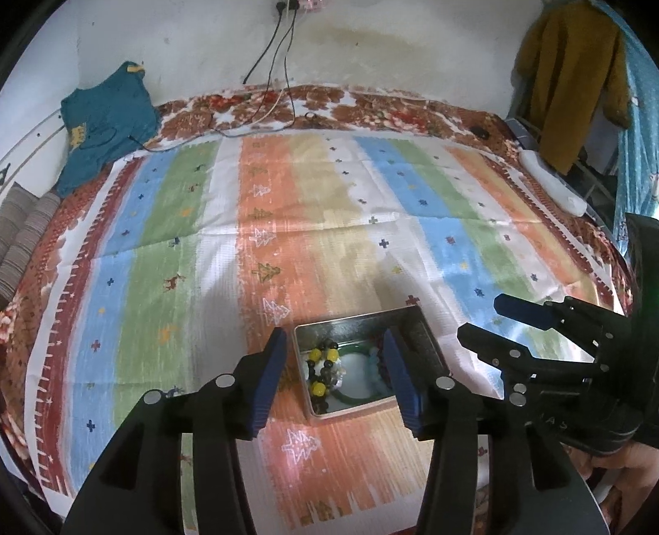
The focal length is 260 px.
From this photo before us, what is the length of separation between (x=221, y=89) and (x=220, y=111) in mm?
191

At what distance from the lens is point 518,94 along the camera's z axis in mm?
845

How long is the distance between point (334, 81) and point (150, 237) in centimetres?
91.9

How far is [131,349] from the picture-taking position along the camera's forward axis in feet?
0.788

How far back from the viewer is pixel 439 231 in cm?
44.6

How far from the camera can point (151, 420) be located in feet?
0.169

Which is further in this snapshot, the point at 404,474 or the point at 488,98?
the point at 488,98

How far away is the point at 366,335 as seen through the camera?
289 millimetres

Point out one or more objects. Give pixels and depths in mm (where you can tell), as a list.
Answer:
- metal tin (351, 320): 254 mm
- green bangle (355, 401)
- teal shirt (106, 123)
- striped cloth (330, 214): 440 mm
- yellow-and-black bead bracelet (320, 367)
- white power strip (552, 185)

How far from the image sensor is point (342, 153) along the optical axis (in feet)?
1.963

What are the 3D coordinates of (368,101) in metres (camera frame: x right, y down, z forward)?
(0.145, -0.639, 0.827)

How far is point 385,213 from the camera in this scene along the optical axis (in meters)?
0.454

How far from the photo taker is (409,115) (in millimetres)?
831

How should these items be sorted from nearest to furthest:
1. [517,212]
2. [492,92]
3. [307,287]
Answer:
[307,287]
[517,212]
[492,92]

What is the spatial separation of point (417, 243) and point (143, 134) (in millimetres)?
864

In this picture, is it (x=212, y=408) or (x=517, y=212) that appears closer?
(x=212, y=408)

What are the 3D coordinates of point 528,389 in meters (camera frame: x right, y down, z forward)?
(0.088, 0.054, 0.078)

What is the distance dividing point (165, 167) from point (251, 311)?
1.551 ft
